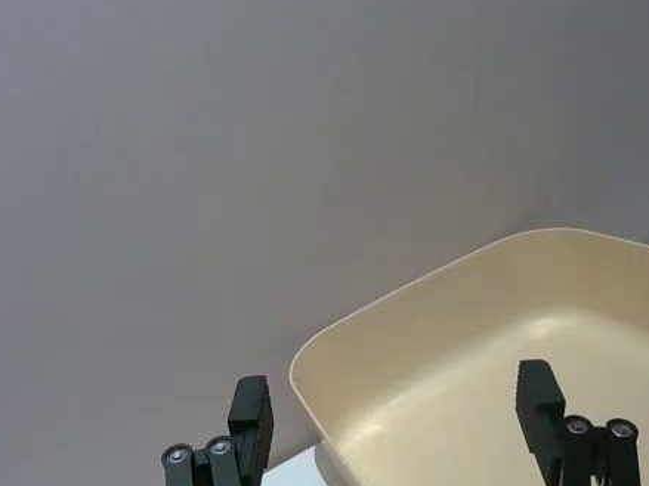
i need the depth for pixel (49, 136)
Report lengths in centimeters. About 31.3 centimeters.
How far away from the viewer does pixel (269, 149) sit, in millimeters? About 363 millimeters.
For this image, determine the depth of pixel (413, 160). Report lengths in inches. About 16.0 inches.
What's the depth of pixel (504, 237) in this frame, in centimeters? About 45.6 centimeters.
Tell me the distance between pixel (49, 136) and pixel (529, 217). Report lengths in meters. About 0.344 meters.
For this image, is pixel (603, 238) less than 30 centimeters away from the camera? No.
